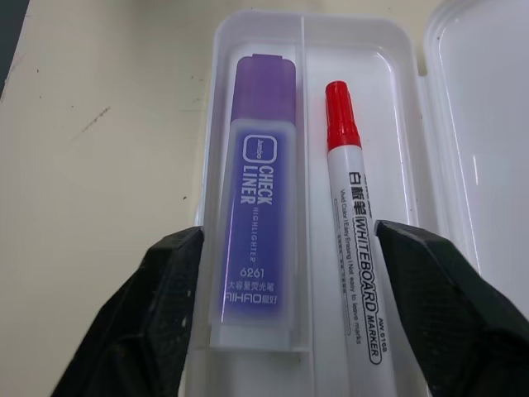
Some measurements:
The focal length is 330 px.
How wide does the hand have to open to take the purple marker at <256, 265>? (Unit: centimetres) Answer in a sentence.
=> Width-wise, the purple marker at <256, 265> comes in at 2.7 cm.
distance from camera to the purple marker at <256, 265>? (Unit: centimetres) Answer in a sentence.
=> The camera is separated from the purple marker at <256, 265> by 10.8 cm.
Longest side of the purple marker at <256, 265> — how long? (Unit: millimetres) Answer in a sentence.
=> The real-world length of the purple marker at <256, 265> comes to approximately 112 mm.
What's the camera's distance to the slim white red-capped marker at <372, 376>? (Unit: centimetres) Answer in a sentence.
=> Along the camera's viewing axis, the slim white red-capped marker at <372, 376> is 10.3 cm out.
